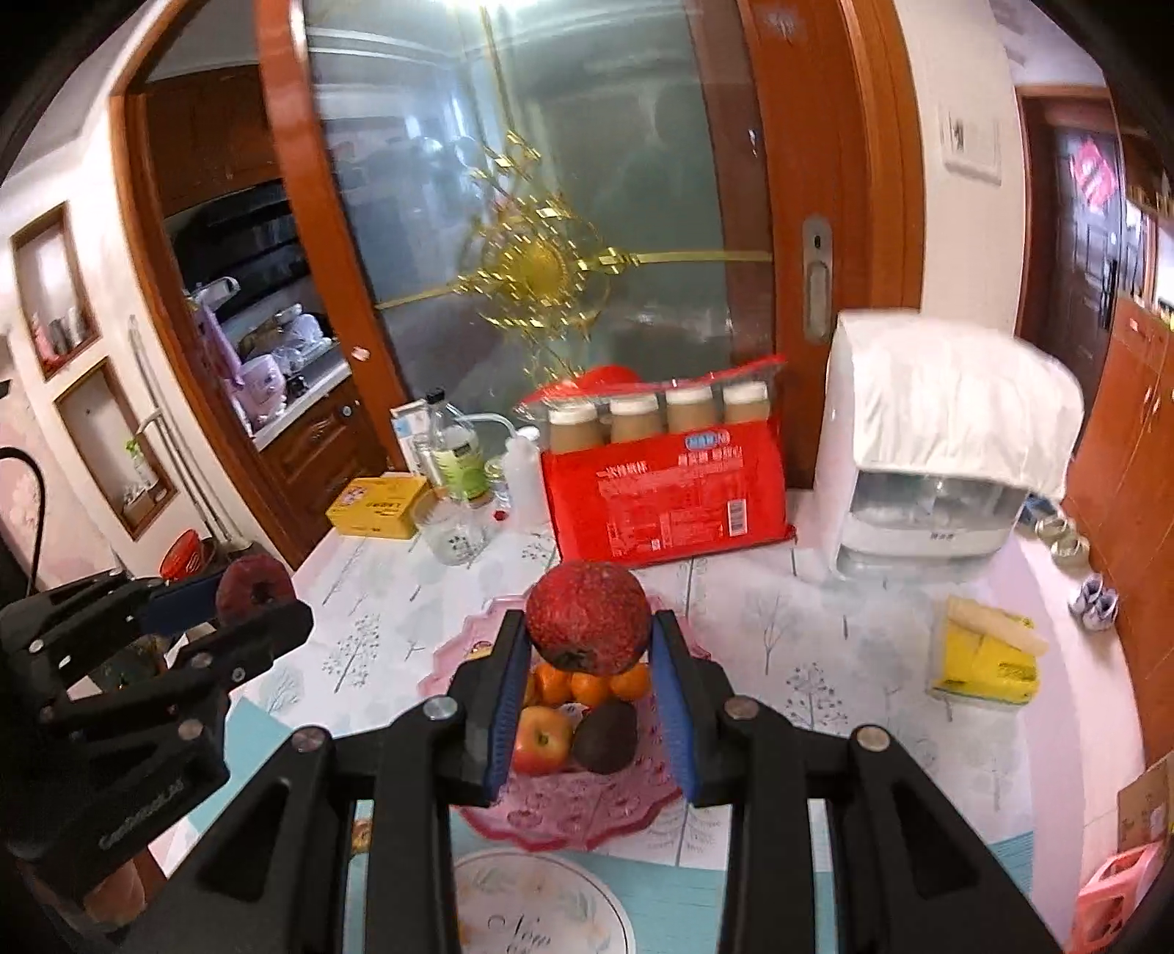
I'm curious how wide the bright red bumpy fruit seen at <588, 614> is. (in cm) I'd estimate 3.2 centimeters.
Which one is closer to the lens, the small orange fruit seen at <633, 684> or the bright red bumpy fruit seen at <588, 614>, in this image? The bright red bumpy fruit is closer to the camera.
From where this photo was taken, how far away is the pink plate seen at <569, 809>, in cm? Roughly 32.0 centimeters.
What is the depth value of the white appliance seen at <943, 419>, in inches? It's 11.7 inches away.
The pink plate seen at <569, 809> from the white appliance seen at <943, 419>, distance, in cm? Looks like 47.2 centimeters.
